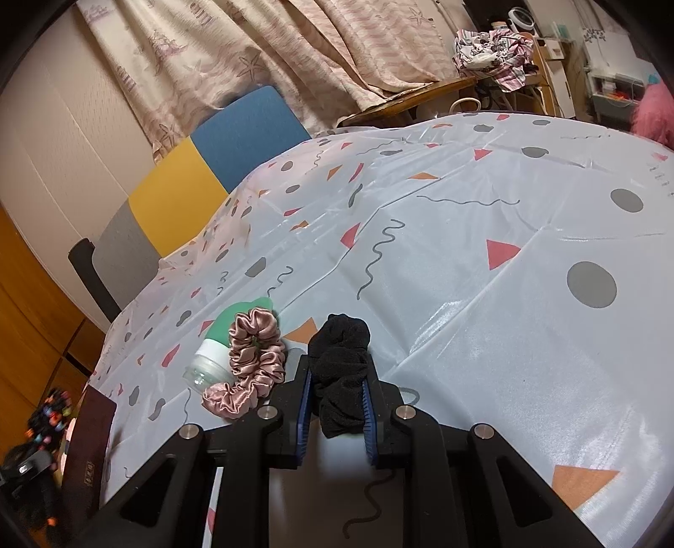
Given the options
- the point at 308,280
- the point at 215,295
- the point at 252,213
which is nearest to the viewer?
the point at 308,280

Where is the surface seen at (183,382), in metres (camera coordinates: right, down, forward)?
(-0.146, 0.085, 0.209)

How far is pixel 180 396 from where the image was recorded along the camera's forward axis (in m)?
0.20

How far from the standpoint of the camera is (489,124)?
10.57 inches

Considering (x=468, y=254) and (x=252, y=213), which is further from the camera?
(x=252, y=213)

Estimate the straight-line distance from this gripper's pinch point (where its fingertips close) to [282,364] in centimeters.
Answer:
4.4

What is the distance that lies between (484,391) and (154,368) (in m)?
0.34

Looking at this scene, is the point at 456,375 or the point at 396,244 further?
the point at 396,244

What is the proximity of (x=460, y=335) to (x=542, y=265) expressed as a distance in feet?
0.21

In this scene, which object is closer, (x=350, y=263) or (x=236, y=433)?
(x=236, y=433)

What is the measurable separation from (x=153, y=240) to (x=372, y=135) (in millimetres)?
916

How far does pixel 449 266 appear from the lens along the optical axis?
0.476ft

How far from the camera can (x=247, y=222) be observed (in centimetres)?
41.2

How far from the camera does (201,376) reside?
0.15 m

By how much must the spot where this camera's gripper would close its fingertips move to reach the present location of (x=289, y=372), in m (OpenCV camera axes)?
(-0.029, 0.012, 0.026)

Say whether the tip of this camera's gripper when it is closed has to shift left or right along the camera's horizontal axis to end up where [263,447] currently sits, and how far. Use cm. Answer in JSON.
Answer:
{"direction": "left", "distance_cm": 2.1}

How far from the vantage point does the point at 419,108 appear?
2.432 feet

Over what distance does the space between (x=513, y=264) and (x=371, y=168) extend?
9.23 inches

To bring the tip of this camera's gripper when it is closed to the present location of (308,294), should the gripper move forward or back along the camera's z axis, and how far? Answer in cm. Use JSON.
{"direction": "forward", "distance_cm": 7.4}

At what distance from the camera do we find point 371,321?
0.487 ft

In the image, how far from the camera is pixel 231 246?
0.42 meters

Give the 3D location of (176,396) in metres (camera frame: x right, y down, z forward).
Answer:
(-0.150, 0.096, 0.198)

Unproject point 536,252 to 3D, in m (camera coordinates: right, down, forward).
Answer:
(0.116, -0.024, 0.115)

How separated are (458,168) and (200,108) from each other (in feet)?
3.59

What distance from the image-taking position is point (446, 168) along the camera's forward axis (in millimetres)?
231

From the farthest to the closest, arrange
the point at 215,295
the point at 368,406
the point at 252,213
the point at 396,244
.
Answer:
the point at 252,213, the point at 215,295, the point at 396,244, the point at 368,406

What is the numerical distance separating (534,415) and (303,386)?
0.09m
